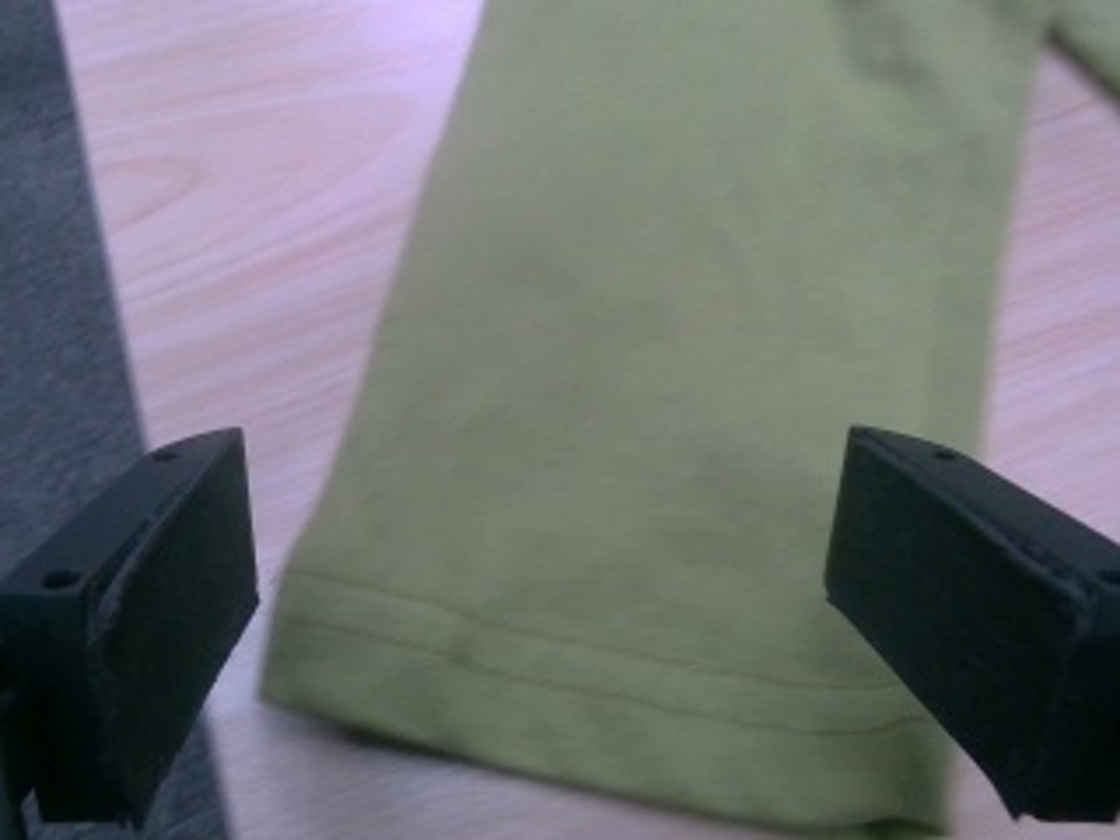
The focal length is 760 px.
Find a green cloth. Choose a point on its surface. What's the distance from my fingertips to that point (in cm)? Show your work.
Where the fingertips would meet: at (535, 463), depth ≈ 11.2 cm
Green cloth: at (705, 253), depth ≈ 14.9 cm
Forward = object depth - fingertip depth = 14.9 - 11.2 = 3.7 cm
Right of the fingertips ≈ 3.7 cm
Down from the fingertips ≈ -3.9 cm
Straight-line distance = √(forward² + right² + down²) = √(3.7² + 3.7² + (-3.9)²) = 6.5 cm
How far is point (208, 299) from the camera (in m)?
0.15
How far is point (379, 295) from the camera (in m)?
0.15
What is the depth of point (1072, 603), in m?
0.06
